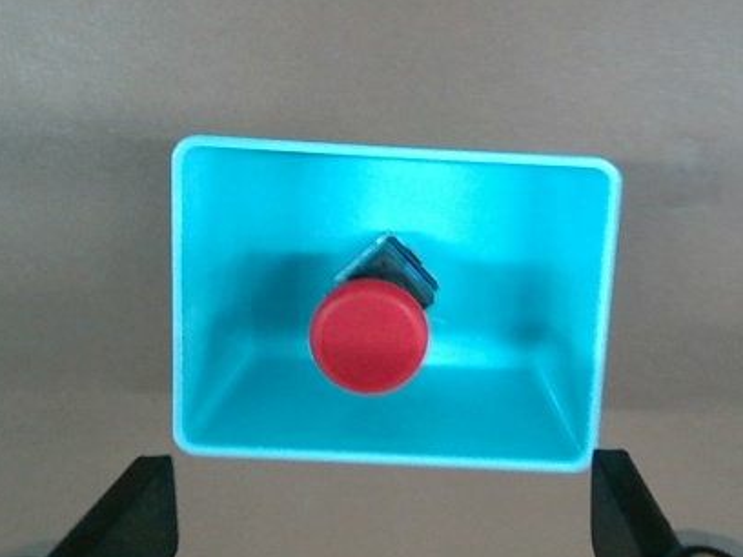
how far to the round red-capped push-button @ (372, 330) from the fingertips -> approx. 0.066 metres
